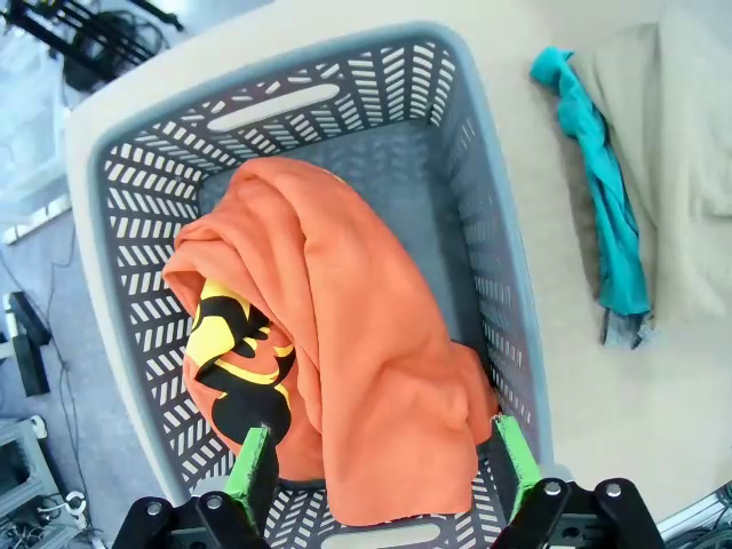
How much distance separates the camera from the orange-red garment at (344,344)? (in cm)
roughly 22.5 centimetres

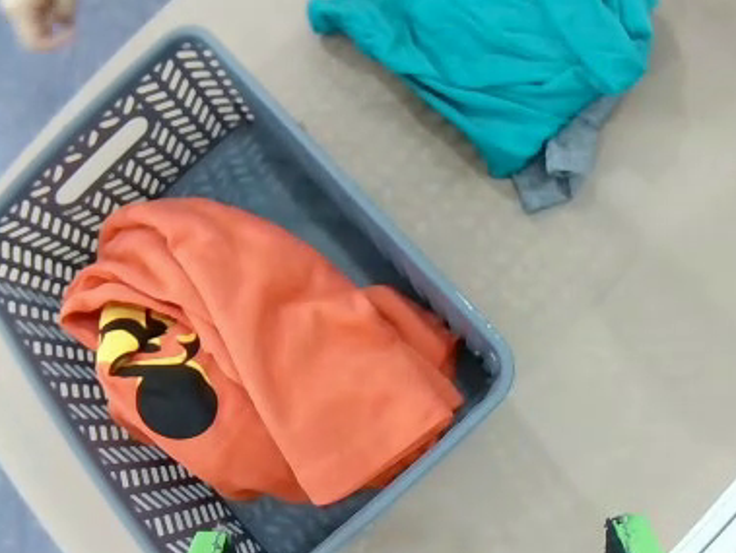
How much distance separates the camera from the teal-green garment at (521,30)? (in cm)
roughly 45.2 centimetres

